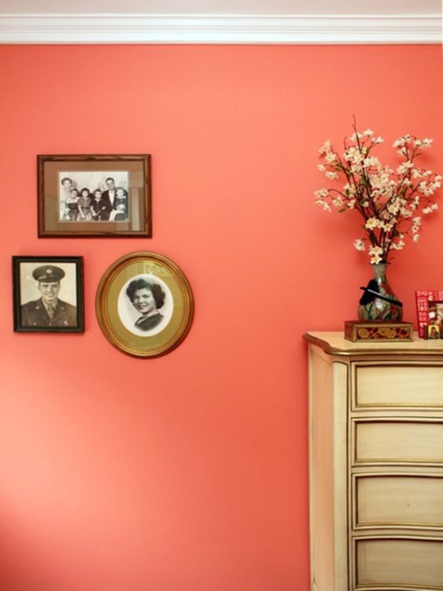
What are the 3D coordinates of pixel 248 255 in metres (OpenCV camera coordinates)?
(0.14, -0.21, 2.80)

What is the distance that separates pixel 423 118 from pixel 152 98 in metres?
1.41

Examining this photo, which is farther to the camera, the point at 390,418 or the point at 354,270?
the point at 354,270

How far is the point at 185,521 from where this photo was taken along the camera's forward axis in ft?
9.21

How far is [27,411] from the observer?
9.21 ft

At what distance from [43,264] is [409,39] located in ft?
7.27

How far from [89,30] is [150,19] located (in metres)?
0.32

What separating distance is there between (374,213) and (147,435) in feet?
5.28

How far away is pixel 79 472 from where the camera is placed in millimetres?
2811

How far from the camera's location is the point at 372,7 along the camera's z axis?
2654mm

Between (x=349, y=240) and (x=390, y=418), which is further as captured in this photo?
(x=349, y=240)

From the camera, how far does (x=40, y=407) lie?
2811 mm

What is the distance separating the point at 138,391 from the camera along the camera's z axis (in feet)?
9.22

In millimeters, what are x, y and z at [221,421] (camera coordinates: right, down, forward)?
(2, 657, 2809)

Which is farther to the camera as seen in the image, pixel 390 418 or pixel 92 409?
pixel 92 409

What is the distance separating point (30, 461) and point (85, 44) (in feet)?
7.16

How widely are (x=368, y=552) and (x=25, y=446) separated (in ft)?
5.76

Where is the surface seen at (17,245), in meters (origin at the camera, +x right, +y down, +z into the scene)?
(-1.07, -0.26, 2.82)

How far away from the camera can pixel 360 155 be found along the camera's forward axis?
2.54 meters

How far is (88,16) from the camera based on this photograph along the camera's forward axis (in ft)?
8.94

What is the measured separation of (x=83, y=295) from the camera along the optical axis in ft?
9.20
